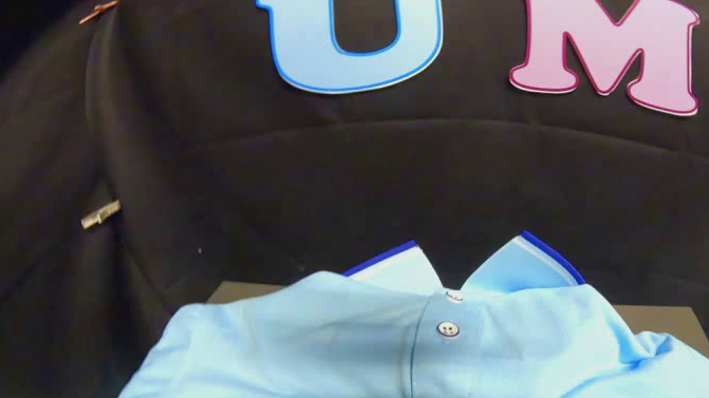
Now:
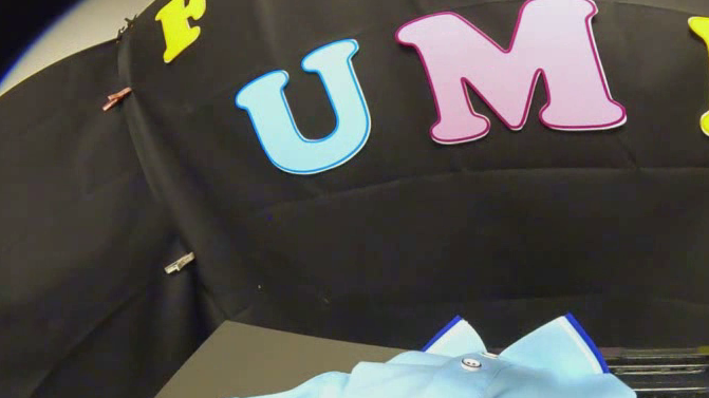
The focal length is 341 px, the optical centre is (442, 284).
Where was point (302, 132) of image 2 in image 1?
[341, 42]
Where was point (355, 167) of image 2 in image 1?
[399, 94]
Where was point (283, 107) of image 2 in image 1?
[326, 11]
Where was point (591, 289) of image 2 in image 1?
[609, 263]
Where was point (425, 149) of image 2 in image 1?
[494, 92]
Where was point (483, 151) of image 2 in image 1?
[559, 107]
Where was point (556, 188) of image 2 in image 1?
[615, 159]
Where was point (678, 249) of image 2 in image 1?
[697, 235]
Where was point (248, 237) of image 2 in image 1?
[211, 176]
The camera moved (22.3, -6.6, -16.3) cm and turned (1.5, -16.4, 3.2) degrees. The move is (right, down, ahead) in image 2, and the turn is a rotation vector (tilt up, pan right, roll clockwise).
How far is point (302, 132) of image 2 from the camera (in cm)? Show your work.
Same point in image 1: (341, 42)
Lens distortion: too large to triangulate
Depth ≈ 59.8 cm
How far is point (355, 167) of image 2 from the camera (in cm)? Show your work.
Same point in image 1: (399, 94)
Lens distortion: too large to triangulate
Depth ≈ 64.0 cm
